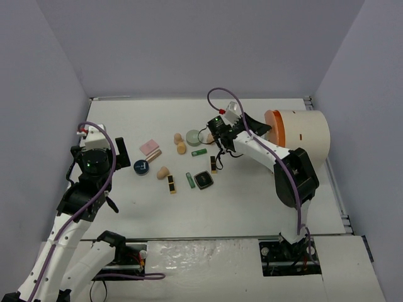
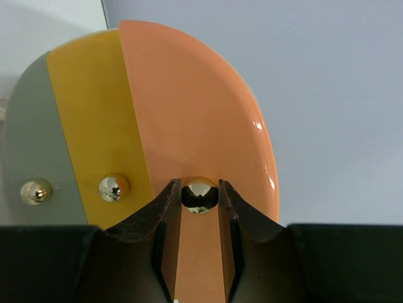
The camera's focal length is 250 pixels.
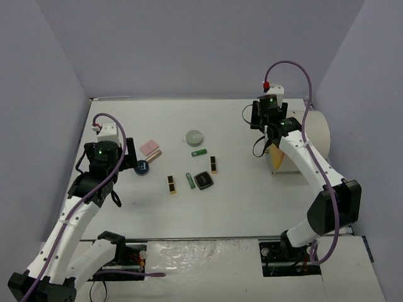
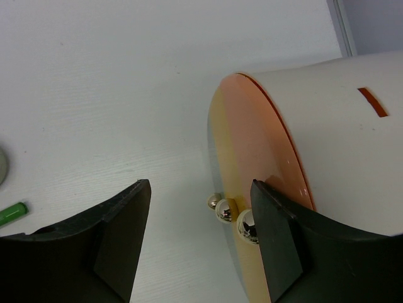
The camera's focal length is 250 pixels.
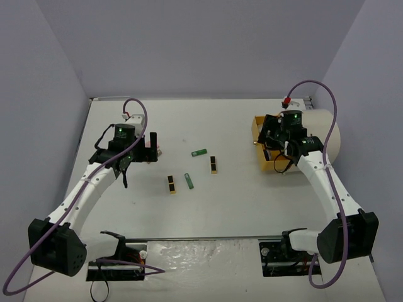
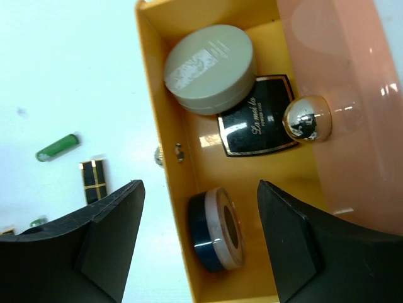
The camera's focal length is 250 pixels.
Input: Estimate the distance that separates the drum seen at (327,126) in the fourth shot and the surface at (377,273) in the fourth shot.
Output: 94 mm
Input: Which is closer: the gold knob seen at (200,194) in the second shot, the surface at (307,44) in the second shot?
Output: the gold knob seen at (200,194) in the second shot
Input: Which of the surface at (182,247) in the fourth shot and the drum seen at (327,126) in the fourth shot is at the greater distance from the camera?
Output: the surface at (182,247) in the fourth shot
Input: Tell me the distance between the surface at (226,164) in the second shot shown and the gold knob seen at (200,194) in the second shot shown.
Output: 35 mm
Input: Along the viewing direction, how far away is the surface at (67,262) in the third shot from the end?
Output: 62 mm
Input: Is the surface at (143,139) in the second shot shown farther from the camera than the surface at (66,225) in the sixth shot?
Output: yes
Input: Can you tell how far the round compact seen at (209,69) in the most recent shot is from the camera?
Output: 190 mm
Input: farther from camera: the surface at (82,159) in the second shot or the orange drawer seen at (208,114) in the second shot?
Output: the surface at (82,159) in the second shot
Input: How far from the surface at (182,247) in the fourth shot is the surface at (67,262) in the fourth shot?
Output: 304 mm
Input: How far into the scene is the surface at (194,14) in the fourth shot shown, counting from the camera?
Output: 391 mm
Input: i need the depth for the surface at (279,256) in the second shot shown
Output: 39 mm
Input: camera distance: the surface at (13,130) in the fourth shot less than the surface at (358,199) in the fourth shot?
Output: no
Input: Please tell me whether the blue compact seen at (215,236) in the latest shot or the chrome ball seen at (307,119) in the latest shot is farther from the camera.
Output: the blue compact
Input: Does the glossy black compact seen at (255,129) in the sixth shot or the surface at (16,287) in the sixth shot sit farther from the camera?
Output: the glossy black compact seen at (255,129) in the sixth shot
